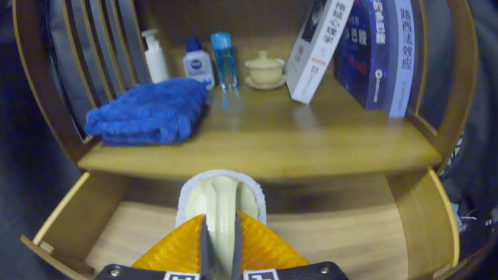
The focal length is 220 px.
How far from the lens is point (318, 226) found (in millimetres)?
277

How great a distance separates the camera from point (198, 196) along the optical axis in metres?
0.147

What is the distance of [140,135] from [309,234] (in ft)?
0.946

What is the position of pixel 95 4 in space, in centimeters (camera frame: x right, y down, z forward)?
(-28.6, -30.4, 25.5)

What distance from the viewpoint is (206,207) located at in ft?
0.451

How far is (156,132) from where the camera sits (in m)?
0.278

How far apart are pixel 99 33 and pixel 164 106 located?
0.249m

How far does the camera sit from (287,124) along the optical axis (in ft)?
1.008

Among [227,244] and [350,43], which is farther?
[350,43]

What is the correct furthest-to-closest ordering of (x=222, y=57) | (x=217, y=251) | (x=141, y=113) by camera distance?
(x=222, y=57) → (x=141, y=113) → (x=217, y=251)

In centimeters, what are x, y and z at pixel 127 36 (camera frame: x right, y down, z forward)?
(-26.7, -27.2, 37.6)

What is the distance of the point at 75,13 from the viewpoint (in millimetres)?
215

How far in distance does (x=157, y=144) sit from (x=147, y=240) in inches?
6.86

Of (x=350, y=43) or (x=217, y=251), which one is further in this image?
(x=350, y=43)

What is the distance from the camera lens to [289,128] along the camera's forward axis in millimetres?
298

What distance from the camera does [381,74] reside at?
0.280m

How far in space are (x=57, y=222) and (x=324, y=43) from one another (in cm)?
50.6
